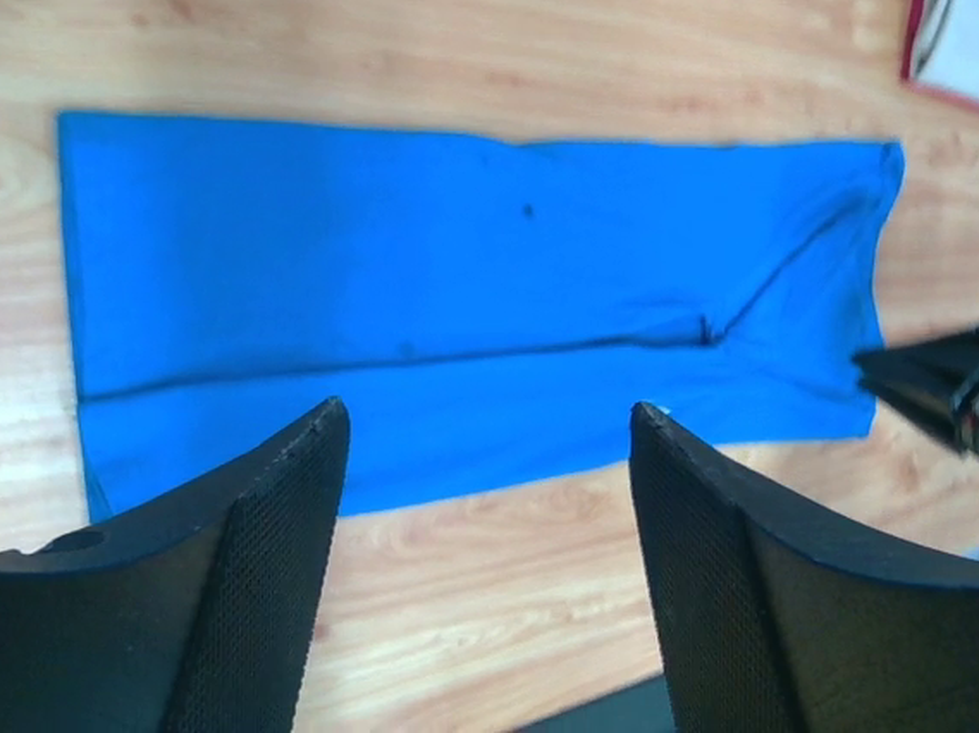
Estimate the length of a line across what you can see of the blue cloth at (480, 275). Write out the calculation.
Real size ≈ 22.0 cm
Edges: (480, 138), (480, 491)
Size in the image = 491 − 138 = 353 px
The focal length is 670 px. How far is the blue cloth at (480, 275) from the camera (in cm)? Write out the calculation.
Distance = focal length × real size ÷ size in the image = 670 × 22.0 ÷ 353 = 41.8 cm
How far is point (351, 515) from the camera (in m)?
0.39
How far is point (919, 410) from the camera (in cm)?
47.4
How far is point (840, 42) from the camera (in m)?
0.54
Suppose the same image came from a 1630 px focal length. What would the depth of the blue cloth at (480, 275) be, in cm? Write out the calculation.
Distance = focal length × real size ÷ size in the image = 1630 × 22.0 ÷ 353 = 101.6 cm
